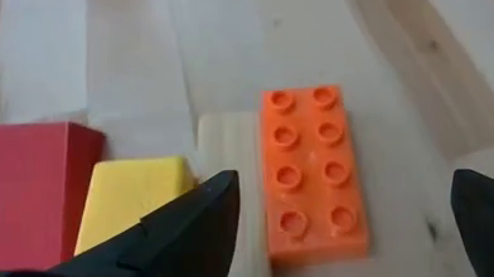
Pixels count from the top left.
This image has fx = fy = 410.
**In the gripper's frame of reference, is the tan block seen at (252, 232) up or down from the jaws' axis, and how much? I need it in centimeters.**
You'd move 3.4 centimeters down.

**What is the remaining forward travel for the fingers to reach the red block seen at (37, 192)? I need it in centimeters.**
Around 1.9 centimeters forward.

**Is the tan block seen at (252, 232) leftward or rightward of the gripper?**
That's left.

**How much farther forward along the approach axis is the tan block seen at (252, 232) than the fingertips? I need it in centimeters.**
Close to 2.9 centimeters.

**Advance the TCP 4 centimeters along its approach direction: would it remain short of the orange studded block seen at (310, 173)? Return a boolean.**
false

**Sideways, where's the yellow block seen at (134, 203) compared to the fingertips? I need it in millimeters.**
It comes to 63 millimeters left.

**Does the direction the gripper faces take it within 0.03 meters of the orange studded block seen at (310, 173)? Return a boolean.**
true

